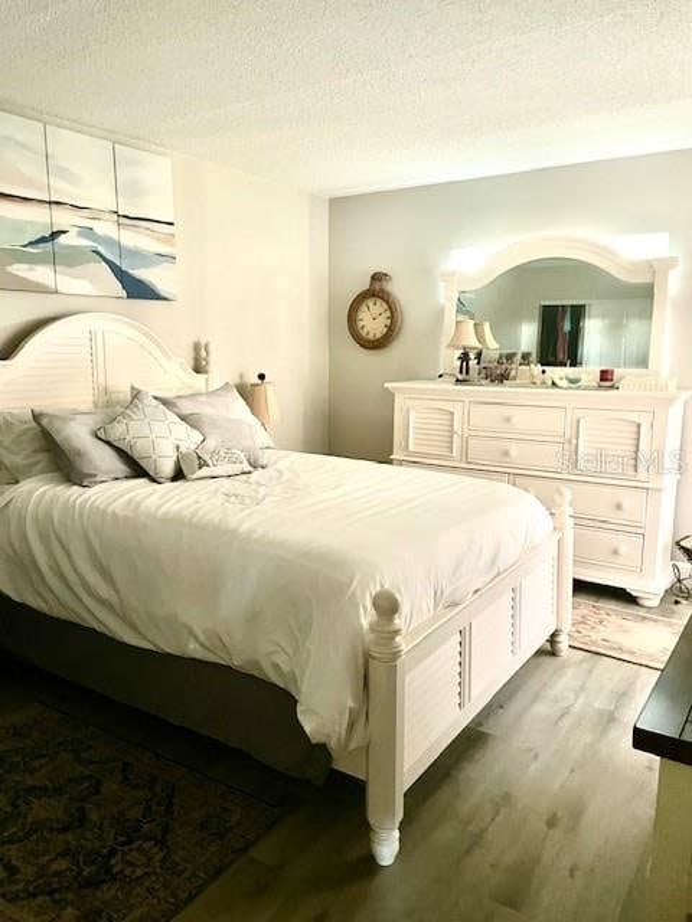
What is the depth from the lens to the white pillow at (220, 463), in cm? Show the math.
Opposite edges: (179, 464), (247, 458)
Physical size across the view ≈ 29.9 cm
Apparent size = √((247 - 179)² + (464 - 458)²) = 68 px
Focal length ≈ 700 px
Distance from the camera = focal length · physical size / apparent size = 700 · 29.9 / 68 = 307.8 cm
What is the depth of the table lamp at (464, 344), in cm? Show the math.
Opposite edges: (455, 320), (469, 377)
Physical size across the view ≈ 36.2 cm
Apparent size = √((469 - 455)² + (377 - 320)²) = 59 px
Distance from the camera = focal length · physical size / apparent size = 700 · 36.2 / 59 = 429.5 cm
